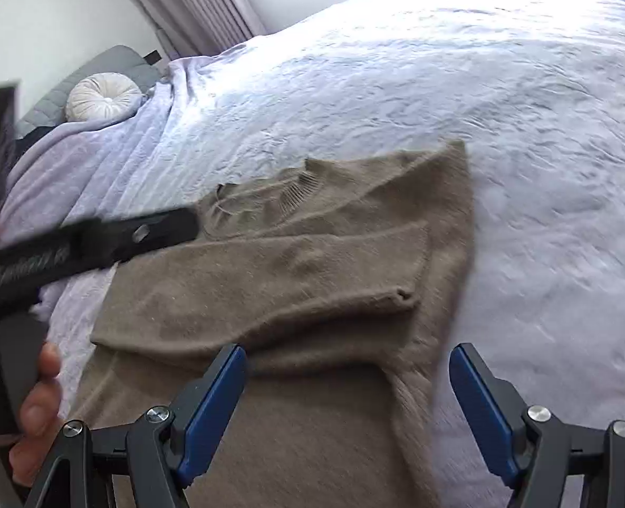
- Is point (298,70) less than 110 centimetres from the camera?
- yes
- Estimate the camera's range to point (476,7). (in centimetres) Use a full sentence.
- Looking through the camera, point (476,7) is about 42 centimetres away.
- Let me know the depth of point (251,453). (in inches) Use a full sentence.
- From where the picture was taken, point (251,453) is about 6 inches away.
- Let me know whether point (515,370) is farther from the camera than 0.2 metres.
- no
